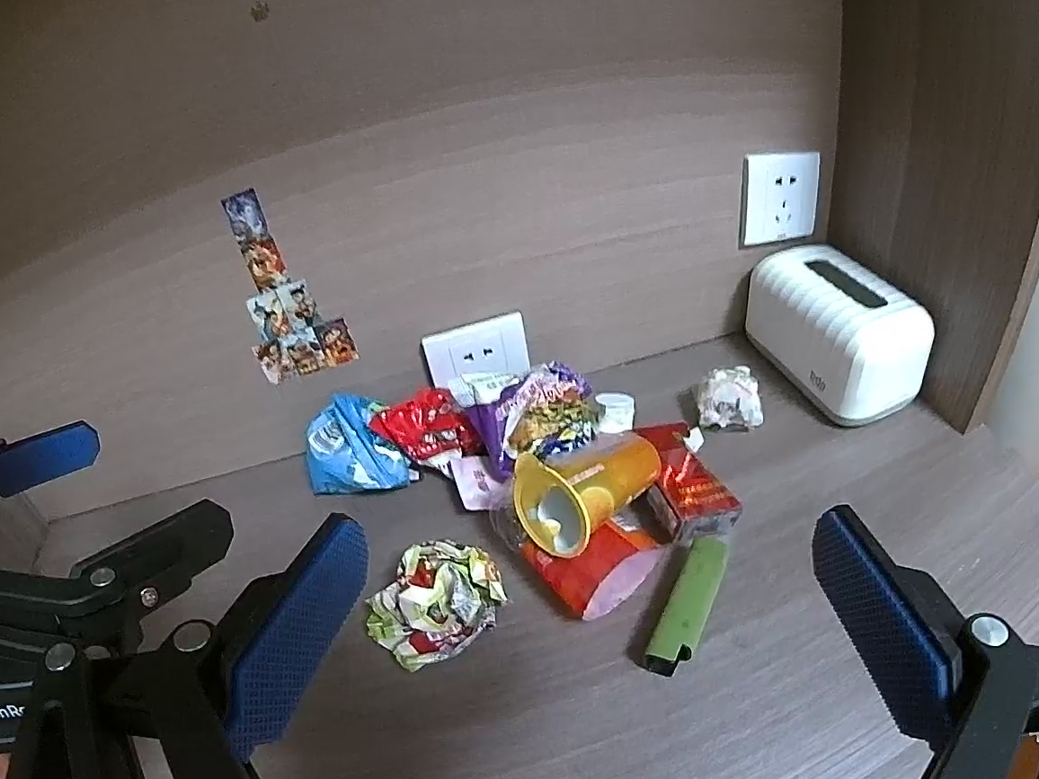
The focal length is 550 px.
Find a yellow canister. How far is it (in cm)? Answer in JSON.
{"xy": [568, 496], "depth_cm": 29.1}
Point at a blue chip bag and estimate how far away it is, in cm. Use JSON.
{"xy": [348, 459], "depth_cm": 38.7}
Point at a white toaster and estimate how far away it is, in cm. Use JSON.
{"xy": [832, 325], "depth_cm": 40.1}
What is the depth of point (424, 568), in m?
0.300
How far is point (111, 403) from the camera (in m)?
0.363
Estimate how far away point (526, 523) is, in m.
0.319
